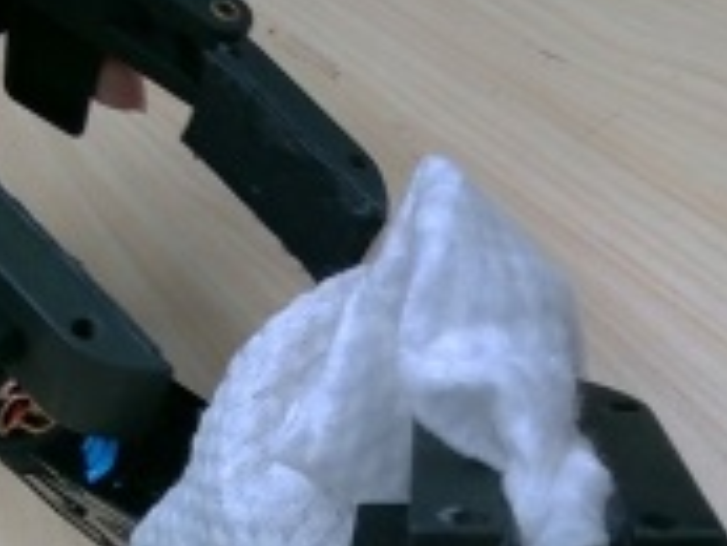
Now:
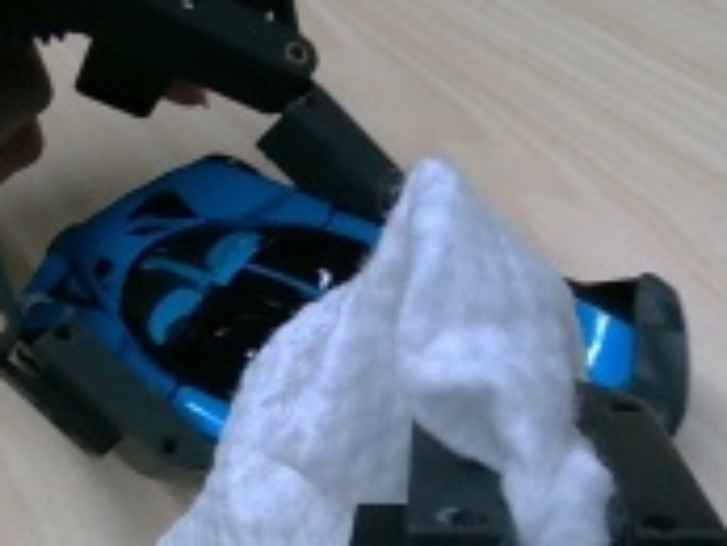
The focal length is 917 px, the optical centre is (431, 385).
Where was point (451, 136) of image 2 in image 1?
hidden
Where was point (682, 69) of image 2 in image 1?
out of view
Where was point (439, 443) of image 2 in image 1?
moved
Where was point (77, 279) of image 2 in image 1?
moved
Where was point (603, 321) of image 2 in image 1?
out of view
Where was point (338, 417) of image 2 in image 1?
moved
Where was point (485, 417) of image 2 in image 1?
moved
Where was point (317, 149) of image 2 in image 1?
moved
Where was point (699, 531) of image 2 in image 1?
on the gripper
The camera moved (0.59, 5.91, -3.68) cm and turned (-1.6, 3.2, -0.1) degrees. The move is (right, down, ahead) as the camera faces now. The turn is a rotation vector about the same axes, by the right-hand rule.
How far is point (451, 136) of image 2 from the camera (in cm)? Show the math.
Match in image 1: hidden, so can't triangulate
Estimated depth ≈ 26.1 cm
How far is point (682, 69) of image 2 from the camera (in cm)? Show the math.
Match in image 1: out of view, so can't triangulate
Estimated depth ≈ 26.5 cm
